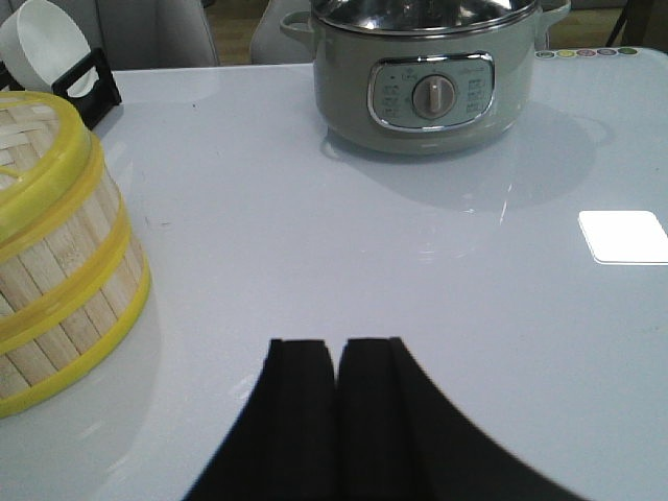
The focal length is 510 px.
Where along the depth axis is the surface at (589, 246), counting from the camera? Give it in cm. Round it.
44

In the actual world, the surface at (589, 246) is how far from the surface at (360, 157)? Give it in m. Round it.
0.25

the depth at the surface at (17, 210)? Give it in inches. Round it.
12

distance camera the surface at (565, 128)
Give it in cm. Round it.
59

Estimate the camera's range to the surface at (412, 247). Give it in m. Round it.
0.46

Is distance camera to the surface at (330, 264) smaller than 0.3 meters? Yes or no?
No

